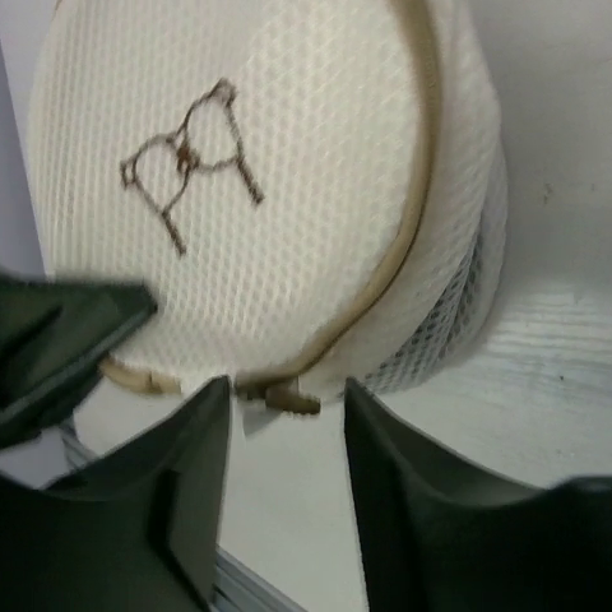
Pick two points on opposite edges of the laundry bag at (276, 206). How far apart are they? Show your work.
Physical size ≈ 18.1 cm
Endpoints: (35, 206), (505, 206)
Size in pixels = 505 − 35 = 470 px
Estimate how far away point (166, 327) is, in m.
0.18
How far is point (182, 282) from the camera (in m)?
0.17
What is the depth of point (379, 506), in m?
0.08
